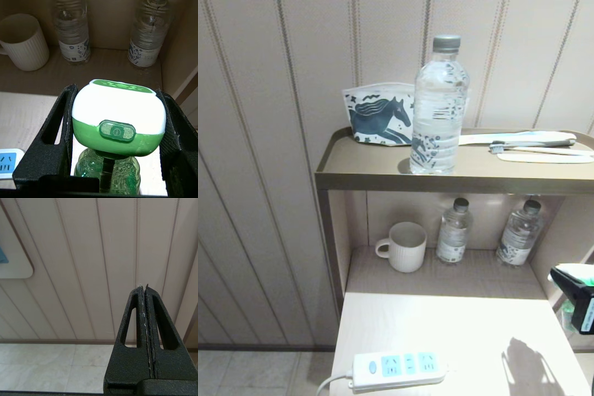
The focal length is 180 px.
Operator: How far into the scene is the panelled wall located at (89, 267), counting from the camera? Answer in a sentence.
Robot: The depth is 72.8 centimetres.
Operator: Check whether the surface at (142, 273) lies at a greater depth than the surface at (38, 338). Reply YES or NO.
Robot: NO
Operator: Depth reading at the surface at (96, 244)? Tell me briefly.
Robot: Roughly 64.3 centimetres.
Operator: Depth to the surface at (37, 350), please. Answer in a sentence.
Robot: The depth is 134.1 centimetres.
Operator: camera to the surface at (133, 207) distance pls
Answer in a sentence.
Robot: The camera is 52.0 centimetres from the surface at (133, 207).
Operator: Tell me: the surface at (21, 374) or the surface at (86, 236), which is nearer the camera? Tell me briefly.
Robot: Going with the surface at (86, 236).
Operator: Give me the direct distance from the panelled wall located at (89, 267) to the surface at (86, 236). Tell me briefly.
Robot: Estimated: 13.5 centimetres.
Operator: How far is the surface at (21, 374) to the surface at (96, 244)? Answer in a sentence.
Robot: My estimate is 103.6 centimetres.
